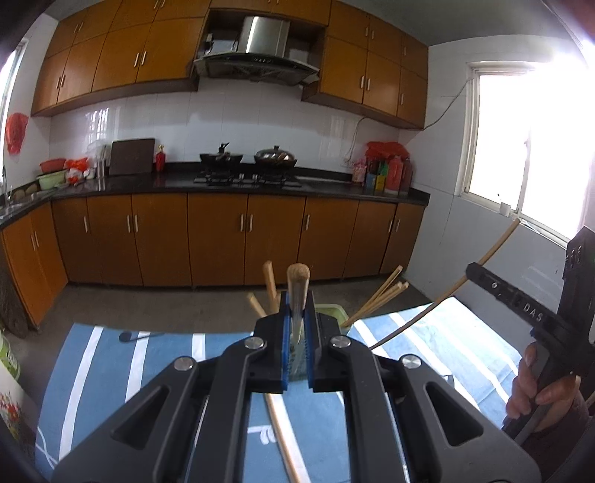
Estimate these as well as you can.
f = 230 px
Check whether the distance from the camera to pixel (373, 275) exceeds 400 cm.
No
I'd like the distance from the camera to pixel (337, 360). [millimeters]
About 72 mm.
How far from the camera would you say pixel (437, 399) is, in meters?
0.049 m from the camera.
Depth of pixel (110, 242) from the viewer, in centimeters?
The camera is 117.1 cm from pixel (110, 242).
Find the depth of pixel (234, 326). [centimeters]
Roughly 131.7 cm.
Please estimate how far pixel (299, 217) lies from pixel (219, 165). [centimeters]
Estimated: 65.5 cm.
